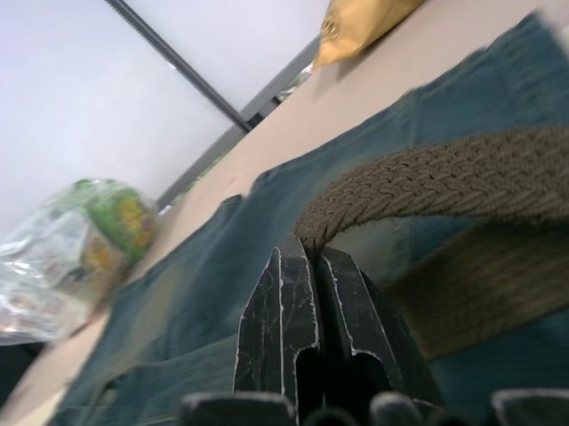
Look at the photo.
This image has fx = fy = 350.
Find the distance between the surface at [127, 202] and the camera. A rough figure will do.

Approximately 22 in

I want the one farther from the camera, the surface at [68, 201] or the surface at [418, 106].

The surface at [68, 201]

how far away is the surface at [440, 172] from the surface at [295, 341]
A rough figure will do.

Approximately 2 in

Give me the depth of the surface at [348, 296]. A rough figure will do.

Approximately 3 in

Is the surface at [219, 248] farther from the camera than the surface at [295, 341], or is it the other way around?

The surface at [219, 248]

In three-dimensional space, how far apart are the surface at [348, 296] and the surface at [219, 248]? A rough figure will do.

Approximately 10 in

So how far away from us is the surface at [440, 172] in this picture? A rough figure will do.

Approximately 3 in

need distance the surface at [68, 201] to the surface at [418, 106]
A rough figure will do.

Approximately 21 in

